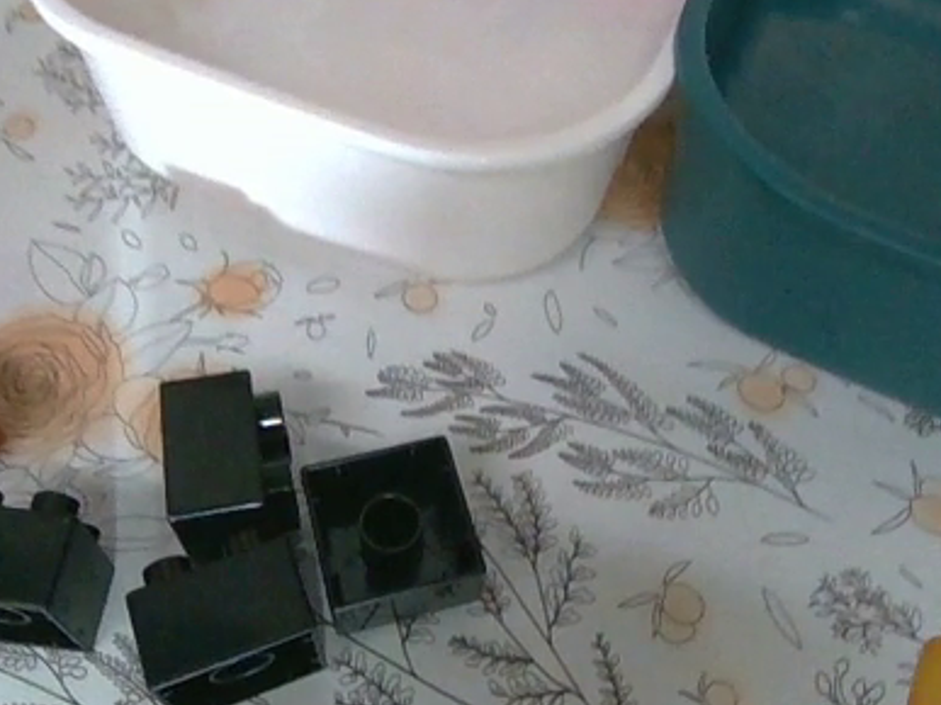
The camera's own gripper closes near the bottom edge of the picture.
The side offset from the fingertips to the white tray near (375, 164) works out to 0.012 metres to the left.
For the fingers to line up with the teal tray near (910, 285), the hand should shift 0.094 metres to the right.
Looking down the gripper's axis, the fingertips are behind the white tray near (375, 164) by 0.128 metres.
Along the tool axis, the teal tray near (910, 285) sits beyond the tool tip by 0.102 metres.
